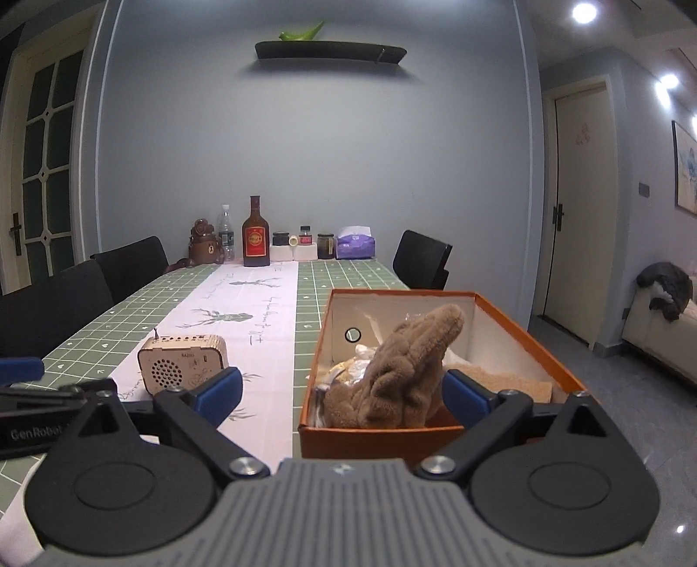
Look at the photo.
Report the depth value at the brown plush toy at (401, 371). I need it in mm. -> 204
Estimate how far from the lens the orange box at (523, 345) is. I need it in mm. -> 307
how much farther is the tissue pack at (355, 247) compared to the surface at (153, 383)
I need it in mm. -> 895
I want to know how far the wooden radio at (183, 362) is from the camera. I need it in mm. -> 361
Is the surface at (302, 426) or the tan cloth at (501, 380) the nearer one? -> surface at (302, 426)
